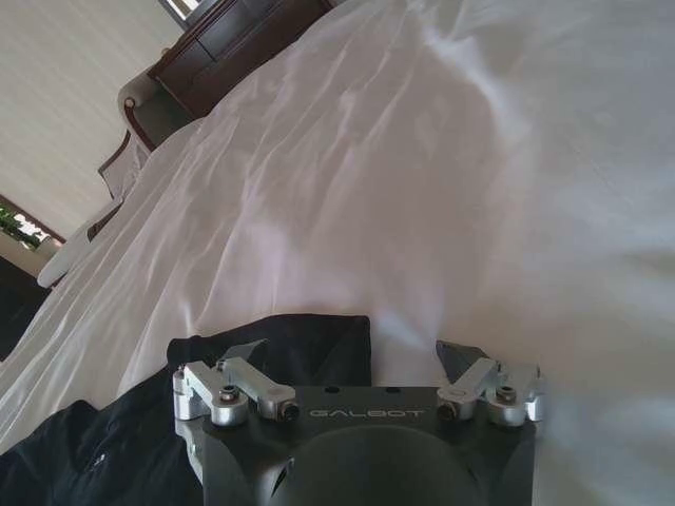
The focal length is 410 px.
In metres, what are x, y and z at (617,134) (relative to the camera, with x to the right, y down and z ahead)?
(0.138, -0.060, 0.199)

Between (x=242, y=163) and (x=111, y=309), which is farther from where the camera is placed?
(x=242, y=163)

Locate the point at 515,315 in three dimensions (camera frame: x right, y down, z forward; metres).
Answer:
(0.082, 0.026, 0.185)

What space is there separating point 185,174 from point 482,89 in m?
0.635

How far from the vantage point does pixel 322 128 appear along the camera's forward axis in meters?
0.477

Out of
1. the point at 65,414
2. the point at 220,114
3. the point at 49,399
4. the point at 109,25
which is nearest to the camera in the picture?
the point at 65,414

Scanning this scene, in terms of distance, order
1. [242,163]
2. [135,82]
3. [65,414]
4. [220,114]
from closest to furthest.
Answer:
[65,414] < [242,163] < [220,114] < [135,82]

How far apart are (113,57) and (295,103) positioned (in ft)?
9.785

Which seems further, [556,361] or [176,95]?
[176,95]

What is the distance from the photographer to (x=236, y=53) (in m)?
2.492

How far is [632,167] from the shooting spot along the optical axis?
0.602 ft

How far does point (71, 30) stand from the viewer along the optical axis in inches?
111.16

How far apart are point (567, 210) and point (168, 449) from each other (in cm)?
27.5

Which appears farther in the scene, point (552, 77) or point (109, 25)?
point (109, 25)

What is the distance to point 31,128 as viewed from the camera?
10.617 feet

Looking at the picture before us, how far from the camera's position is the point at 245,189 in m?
0.522

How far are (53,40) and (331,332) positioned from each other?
142.76 inches

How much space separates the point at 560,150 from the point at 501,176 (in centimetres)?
3.4

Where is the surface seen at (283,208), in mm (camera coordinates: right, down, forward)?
(-45, -44, 375)

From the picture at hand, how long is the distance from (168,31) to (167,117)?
0.626 metres

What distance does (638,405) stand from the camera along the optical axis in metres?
0.130

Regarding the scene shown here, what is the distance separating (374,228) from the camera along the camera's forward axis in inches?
11.07

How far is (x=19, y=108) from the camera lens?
3.142 meters
